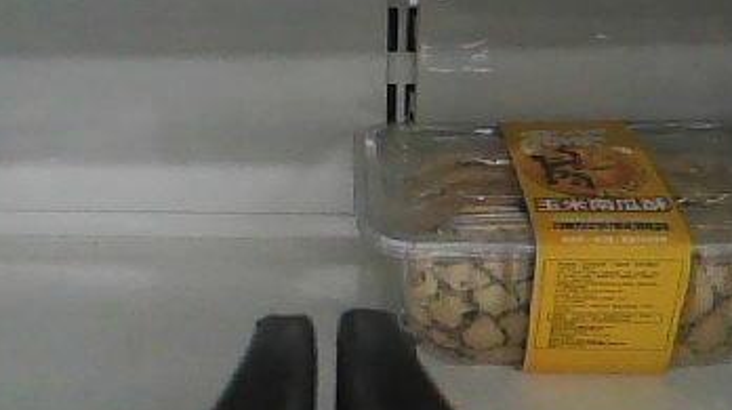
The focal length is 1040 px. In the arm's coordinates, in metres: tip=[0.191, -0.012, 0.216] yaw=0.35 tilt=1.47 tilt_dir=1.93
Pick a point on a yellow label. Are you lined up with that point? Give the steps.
Yellow label: at (611, 232)
Where the gripper would land if it went straight down: (323, 385)
Offset right in the image ≈ 0.136 m
Offset up in the image ≈ 0.325 m
Image right, in the arm's axes = (cos(yaw), sin(yaw)) = (cos(0.35), sin(0.35)) = (0.939, 0.343)
Image up, in the arm's axes = (-sin(yaw), cos(yaw)) = (-0.343, 0.939)
Move = offset right × image right + offset up × image up = 0.136 × (0.939, 0.343) + 0.325 × (-0.343, 0.939) = (0.016, 0.352) m
New position = tip + move = (0.191, -0.012) + (0.016, 0.352) = (0.207, 0.340) m
Distance to move = √(0.016² + 0.352²) = 0.352 m
Lined up (within 0.02 m)? 0.352 ≥ 0.02, so no
